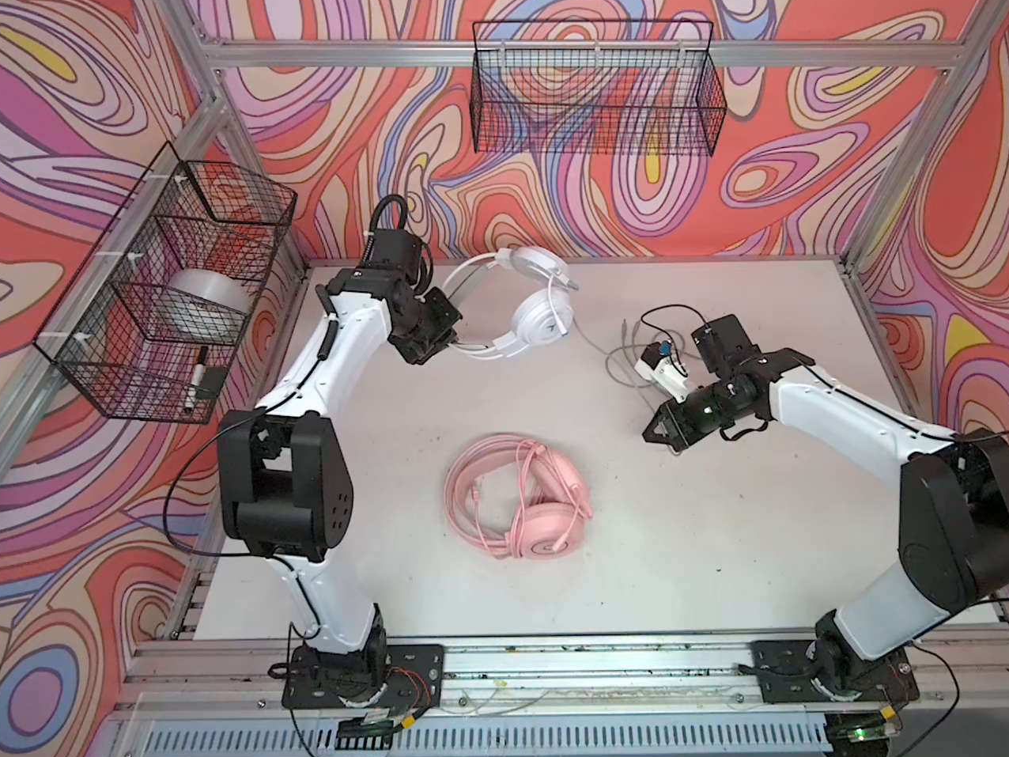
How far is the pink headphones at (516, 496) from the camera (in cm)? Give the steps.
Opposite edges: (444, 496), (589, 496)
Actual size ≈ 22.2 cm
Size in the image = 589 - 444 = 145 px
Focal length ≈ 580 px
Depth = focal length · actual size / size in the image = 580 · 22.2 / 145 = 88.8 cm
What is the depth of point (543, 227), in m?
1.221
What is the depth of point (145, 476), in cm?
80.2
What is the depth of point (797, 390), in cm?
61.4
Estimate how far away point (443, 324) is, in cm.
81.3
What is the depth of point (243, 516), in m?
0.487
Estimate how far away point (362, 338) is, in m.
0.596
